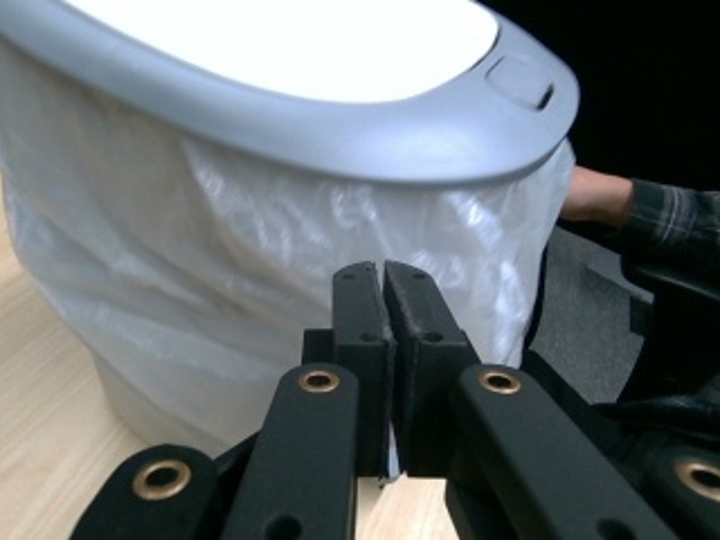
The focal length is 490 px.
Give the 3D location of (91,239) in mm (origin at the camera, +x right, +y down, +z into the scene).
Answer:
(-91, -10, 160)

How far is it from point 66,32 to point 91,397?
258 millimetres

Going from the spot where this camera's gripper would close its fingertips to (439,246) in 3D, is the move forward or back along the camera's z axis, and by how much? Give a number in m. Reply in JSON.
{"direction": "forward", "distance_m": 0.029}

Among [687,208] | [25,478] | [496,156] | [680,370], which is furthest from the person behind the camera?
[680,370]

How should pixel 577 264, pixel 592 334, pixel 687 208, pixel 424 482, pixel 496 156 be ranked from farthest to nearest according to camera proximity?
pixel 577 264 → pixel 592 334 → pixel 687 208 → pixel 424 482 → pixel 496 156

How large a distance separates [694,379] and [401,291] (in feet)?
1.927

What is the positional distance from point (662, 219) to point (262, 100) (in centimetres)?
48.0

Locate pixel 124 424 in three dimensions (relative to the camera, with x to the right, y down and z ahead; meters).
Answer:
(-0.150, 0.098, 0.303)

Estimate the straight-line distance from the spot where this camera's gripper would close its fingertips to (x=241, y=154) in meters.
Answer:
0.052

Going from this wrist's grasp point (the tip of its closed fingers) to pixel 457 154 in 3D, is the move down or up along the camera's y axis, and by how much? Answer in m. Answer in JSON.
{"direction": "up", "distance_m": 0.040}

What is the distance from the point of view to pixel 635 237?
1.637 feet

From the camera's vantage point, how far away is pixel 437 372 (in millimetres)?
80

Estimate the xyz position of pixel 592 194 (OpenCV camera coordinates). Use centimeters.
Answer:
(23.1, -7.5, 49.8)

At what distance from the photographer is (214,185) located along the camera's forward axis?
12.8 cm

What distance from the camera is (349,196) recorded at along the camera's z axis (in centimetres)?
13.2

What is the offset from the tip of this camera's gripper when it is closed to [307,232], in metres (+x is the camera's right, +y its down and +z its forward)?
(-0.019, -0.018, 0.022)

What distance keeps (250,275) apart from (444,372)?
8.2 centimetres

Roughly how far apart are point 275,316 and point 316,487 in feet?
0.325

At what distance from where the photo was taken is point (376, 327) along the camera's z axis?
8.5 centimetres

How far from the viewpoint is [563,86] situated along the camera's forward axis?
0.606 ft

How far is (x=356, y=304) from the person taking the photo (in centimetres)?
9.3

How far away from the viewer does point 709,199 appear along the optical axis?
0.491m

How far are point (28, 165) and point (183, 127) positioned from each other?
0.073 meters

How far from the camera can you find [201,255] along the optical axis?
0.482ft

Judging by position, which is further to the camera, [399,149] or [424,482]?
[424,482]

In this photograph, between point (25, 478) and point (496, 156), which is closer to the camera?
point (496, 156)

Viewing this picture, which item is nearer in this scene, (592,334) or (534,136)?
(534,136)
